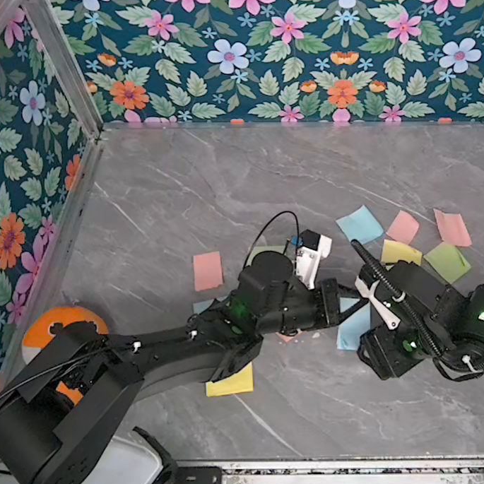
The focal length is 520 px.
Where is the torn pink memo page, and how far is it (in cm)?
(403, 228), 104.8 cm
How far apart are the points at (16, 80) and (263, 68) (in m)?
0.482
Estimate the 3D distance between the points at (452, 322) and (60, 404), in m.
0.409
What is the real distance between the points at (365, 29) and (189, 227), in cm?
54.4
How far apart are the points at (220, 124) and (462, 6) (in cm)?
60.3
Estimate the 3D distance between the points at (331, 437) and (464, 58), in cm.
79.5
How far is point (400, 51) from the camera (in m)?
1.114
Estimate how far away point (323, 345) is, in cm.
89.8
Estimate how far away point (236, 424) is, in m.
0.820
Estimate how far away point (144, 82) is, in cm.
116.9
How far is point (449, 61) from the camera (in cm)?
113.6
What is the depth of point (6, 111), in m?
0.948
